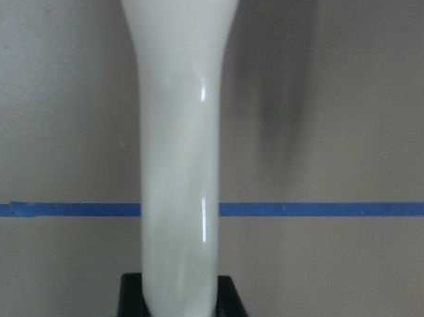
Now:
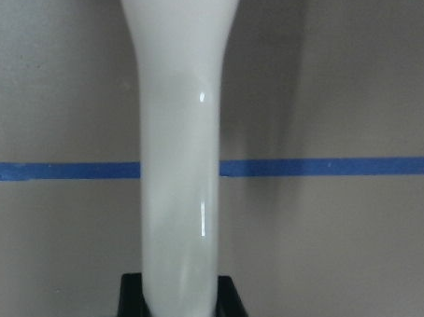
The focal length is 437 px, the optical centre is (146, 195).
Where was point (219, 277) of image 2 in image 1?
on the gripper
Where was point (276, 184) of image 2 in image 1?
[244, 222]
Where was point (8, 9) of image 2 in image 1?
[30, 83]
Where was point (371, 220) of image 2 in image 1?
[322, 252]
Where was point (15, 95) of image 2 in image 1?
[31, 149]
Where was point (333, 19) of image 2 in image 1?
[286, 98]
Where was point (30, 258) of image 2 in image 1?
[35, 282]
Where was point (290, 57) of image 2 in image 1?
[254, 125]
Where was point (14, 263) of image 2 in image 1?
[21, 286]
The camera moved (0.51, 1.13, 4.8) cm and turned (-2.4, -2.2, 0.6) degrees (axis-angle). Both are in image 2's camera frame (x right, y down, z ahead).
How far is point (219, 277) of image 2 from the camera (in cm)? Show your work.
Same point in image 1: it moves with the camera, so can't triangulate
Estimated depth ≈ 15.3 cm
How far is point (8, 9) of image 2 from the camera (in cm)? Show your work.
Same point in image 1: (30, 83)
Lens distortion: small
Corrected for the turn = (30, 83) rotated by (2.4, 2.2, -0.6) degrees = (45, 66)
Shift in y = 66 - 9 = 57 px
Pixels from centre = 66 - 195 = -129 px
Depth = (focal length · move down - pixels from centre · move ahead) / shift = (437 · 1.13 - (-129) · 4.8) / 57 = (493.81 - (-619.2)) / 57 = 1113.01 / 57 = 19.5 cm
